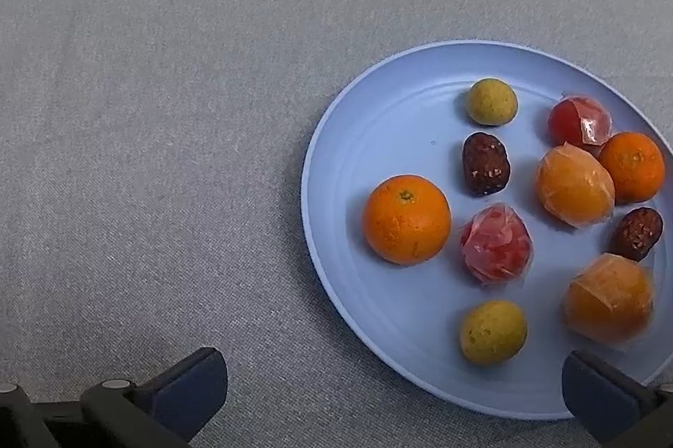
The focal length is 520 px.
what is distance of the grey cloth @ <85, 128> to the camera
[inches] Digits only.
9.7
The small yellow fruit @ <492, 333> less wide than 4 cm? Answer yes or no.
yes
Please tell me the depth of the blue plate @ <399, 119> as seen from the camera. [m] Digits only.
0.264
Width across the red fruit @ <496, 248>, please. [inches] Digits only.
1.2
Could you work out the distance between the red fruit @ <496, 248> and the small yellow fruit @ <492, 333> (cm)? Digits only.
3.5
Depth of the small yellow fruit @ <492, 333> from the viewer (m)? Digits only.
0.202
